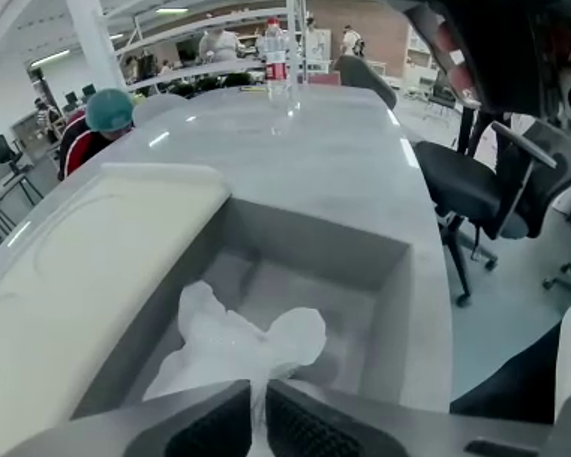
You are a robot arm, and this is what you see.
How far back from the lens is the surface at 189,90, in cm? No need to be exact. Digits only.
225
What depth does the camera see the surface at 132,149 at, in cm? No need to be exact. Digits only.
45
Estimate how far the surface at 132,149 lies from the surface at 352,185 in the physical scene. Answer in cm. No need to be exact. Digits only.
48
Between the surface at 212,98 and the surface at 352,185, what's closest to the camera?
surface at 352,185
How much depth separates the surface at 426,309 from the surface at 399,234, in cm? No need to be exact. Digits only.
6
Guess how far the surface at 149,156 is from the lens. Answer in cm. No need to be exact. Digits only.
40
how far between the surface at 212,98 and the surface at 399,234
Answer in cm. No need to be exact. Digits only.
81
